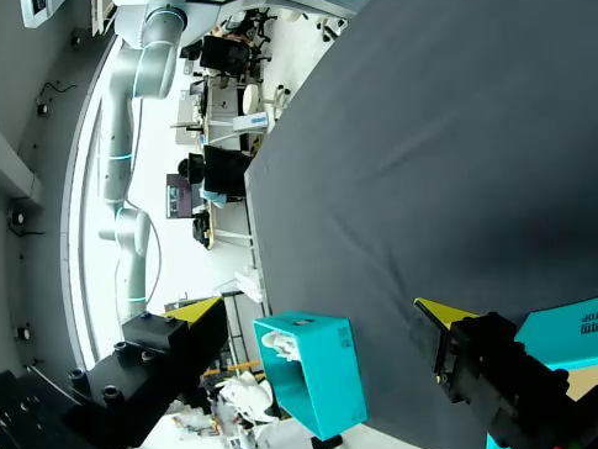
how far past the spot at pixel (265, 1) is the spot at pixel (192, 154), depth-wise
153.8cm.
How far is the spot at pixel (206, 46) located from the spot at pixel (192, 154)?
153.0cm.
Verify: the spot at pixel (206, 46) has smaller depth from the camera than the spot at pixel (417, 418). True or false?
False.
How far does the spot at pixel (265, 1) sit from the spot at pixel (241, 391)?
118.0cm.
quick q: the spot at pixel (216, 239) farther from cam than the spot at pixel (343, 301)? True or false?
True.
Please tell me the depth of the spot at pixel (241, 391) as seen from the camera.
55.3cm.
